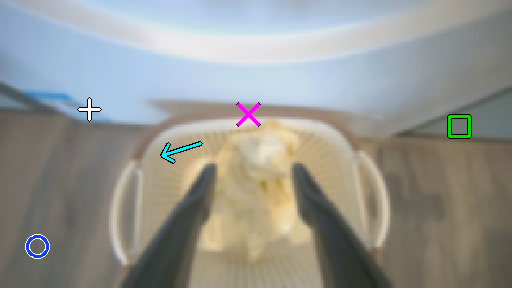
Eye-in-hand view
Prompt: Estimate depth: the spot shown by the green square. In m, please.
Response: 0.301

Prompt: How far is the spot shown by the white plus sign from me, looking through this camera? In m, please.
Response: 0.308

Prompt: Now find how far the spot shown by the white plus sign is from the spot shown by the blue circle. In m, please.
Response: 0.303

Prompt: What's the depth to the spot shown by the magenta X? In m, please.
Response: 0.263

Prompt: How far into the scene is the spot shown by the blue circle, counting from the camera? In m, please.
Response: 0.353

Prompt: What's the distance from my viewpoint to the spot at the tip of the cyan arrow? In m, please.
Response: 0.290

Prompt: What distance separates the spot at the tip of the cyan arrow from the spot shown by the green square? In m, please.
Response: 0.473

